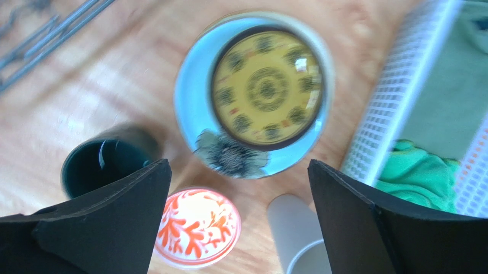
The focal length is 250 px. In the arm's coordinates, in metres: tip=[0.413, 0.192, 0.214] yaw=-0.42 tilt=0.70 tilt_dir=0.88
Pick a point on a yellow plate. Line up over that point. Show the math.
Yellow plate: at (266, 89)
Going straight down, the gripper lands at: (212, 122)
Offset right in the picture ≈ 0.070 m
Offset up in the picture ≈ 0.040 m
Picture right, in the arm's axes = (cos(yaw), sin(yaw)) = (cos(-0.42), sin(-0.42)) = (0.913, -0.408)
Picture up, in the arm's axes = (-sin(yaw), cos(yaw)) = (0.408, 0.913)
Move = offset right * picture right + offset up * picture up = 0.070 * (0.913, -0.408) + 0.040 * (0.408, 0.913) = (0.080, 0.008) m
Target = tip + move = (0.413, 0.192) + (0.080, 0.008) = (0.493, 0.200) m
Length of the move = sqrt(0.080^2 + 0.008^2) = 0.080 m
Lined up before the move (within 0.02 m)? 0.080 >= 0.02, so no
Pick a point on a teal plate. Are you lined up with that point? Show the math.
Teal plate: at (191, 97)
Going straight down, the gripper lands at: (212, 122)
Offset right in the picture ≈ -0.024 m
Offset up in the picture ≈ 0.032 m
Picture right, in the arm's axes = (cos(yaw), sin(yaw)) = (cos(-0.42), sin(-0.42)) = (0.913, -0.408)
Picture up, in the arm's axes = (-sin(yaw), cos(yaw)) = (0.408, 0.913)
Move = offset right * picture right + offset up * picture up = -0.024 * (0.913, -0.408) + 0.032 * (0.408, 0.913) = (-0.009, 0.039) m
Target = tip + move = (0.413, 0.192) + (-0.009, 0.039) = (0.404, 0.231) m
Length of the move = sqrt((-0.009)^2 + 0.039^2) = 0.040 m
Lined up (within 0.02 m)? 0.040 >= 0.02, so no
